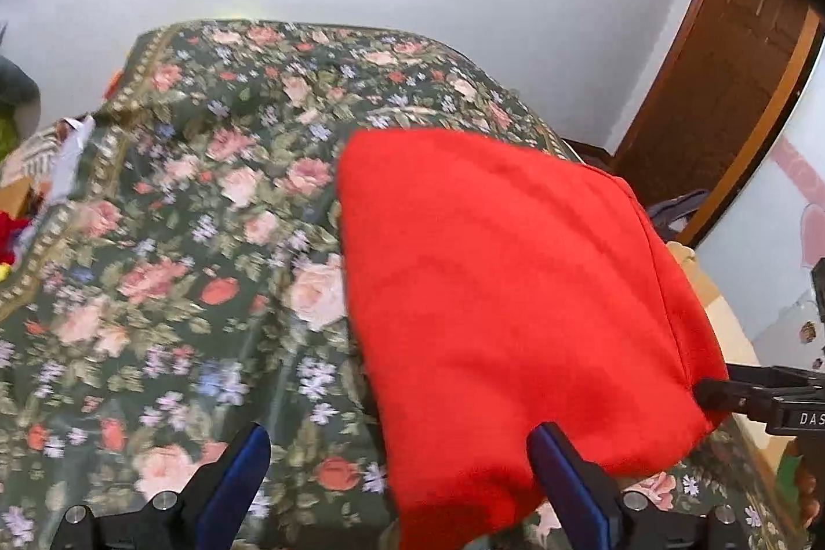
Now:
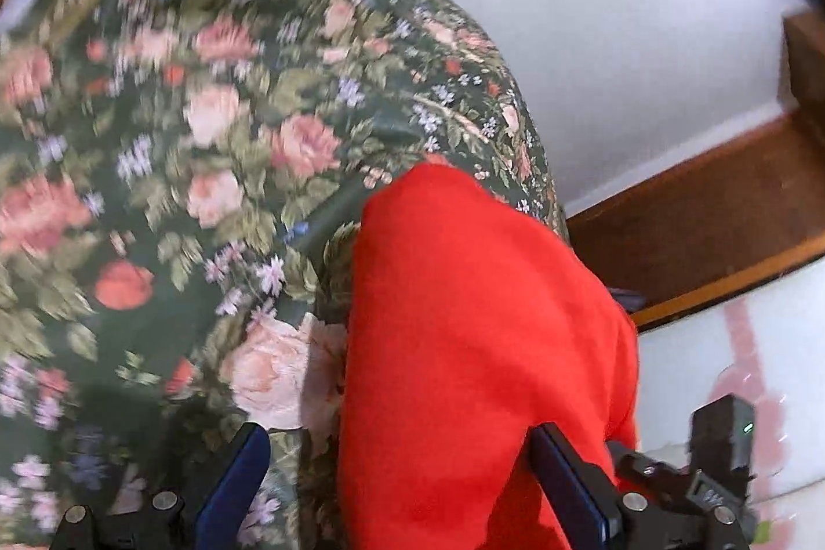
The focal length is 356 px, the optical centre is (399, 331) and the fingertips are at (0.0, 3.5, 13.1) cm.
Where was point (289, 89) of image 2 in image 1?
[281, 150]
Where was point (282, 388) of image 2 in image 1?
[326, 299]
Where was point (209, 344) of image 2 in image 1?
[270, 284]
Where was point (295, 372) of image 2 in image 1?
[332, 289]
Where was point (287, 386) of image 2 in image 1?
[328, 297]
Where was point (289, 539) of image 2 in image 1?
[346, 390]
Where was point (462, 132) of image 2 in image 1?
[409, 116]
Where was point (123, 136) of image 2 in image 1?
[190, 221]
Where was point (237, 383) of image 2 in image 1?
[295, 305]
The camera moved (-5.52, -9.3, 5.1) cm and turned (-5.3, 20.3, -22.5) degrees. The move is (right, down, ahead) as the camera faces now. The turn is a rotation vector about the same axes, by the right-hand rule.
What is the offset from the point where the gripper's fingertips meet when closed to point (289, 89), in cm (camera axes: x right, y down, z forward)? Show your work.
Match in image 1: (281, 150)
Lens distortion: large, but it has little effect on this depth
Without the rotation = (281, 150) rotated by (5.3, -20.3, 22.5) degrees = (219, 3)
Shift in y = 3 - 89 = -86 px
Pixels from centre = 3 - 331 = -328 px
Depth = (focal length · move down - pixels from centre · move ahead) / shift = (356 · (-9.3) - (-328) · 5.1) / (-86) = (-3310.8 - (-1672.8)) / (-86) = -1638 / (-86) = 19.0 cm
Right of the camera ≈ -7.4 cm
Down from the camera ≈ -16.2 cm
From the fingertips = (right, down, depth) - fingertips = (-7.4, -16.2, 19.0) - (0.0, 3.5, 13.1) = (-7.4, -19.7, 5.9) cm
Between the fingers? no
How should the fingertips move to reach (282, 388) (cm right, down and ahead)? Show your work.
Match in image 1: (326, 299)
Lens distortion: small
Without the rotation = (326, 299) rotated by (5.3, -20.3, 22.5) degrees = (208, 202)
Shift in y = 202 - 388 = -186 px
Pixels from centre = 202 - 331 = -129 px
Depth = (focal length · move down - pixels from centre · move ahead) / shift = (356 · (-9.3) - (-129) · 5.1) / (-186) = (-3310.8 - (-657.9)) / (-186) = -2652.9 / (-186) = 14.3 cm
Right of the camera ≈ -4.9 cm
Down from the camera ≈ 2.4 cm
From the fingertips = (right, down, depth) - fingertips = (-4.9, 2.4, 14.3) - (0.0, 3.5, 13.1) = (-4.9, -1.1, 1.2) cm
Between the fingers? maybe
